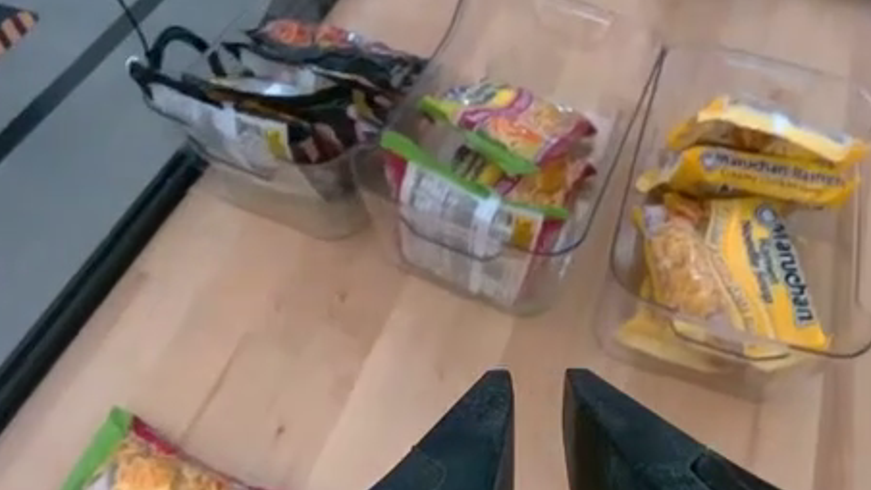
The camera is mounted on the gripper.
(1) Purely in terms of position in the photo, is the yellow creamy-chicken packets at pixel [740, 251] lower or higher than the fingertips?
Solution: Higher
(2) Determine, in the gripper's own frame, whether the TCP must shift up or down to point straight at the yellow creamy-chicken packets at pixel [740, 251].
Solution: down
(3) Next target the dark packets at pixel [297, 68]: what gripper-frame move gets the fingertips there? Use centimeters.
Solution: 14 to the left; 5 up; 37 forward
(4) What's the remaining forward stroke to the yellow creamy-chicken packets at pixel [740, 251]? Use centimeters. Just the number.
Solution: 33
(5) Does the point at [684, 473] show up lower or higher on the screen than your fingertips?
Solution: Lower
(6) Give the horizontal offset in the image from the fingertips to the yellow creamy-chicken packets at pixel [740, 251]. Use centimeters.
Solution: 17 to the right
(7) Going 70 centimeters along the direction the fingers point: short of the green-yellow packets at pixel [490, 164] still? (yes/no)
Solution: No
